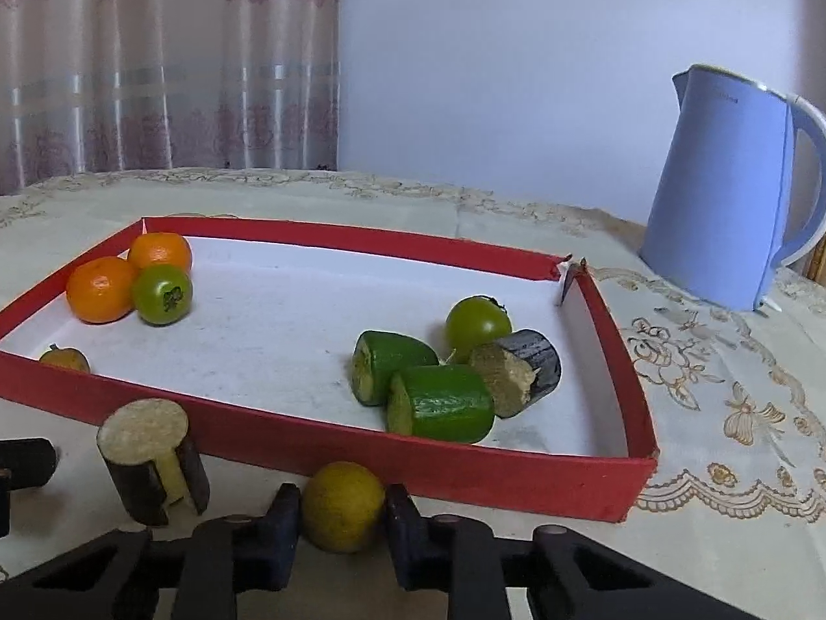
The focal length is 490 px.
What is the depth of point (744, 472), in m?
0.182
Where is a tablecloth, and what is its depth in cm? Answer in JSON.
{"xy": [735, 532], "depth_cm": 15.3}
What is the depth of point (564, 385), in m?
0.235
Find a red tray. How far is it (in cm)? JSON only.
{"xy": [410, 461], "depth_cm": 16.0}
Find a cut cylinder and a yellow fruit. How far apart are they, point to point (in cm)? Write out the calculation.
Cut cylinder: at (152, 467), depth ≈ 14.4 cm
Yellow fruit: at (342, 505), depth ≈ 14.3 cm
Difference in the image plane ≈ 6.1 cm
Depth difference = 14.4 - 14.3 = 0.1 cm
Straight-line distance = √(difference in the image plane² + depth difference²) = √(6.1² + 0.1²) = 6.1 cm
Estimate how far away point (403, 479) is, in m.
0.167
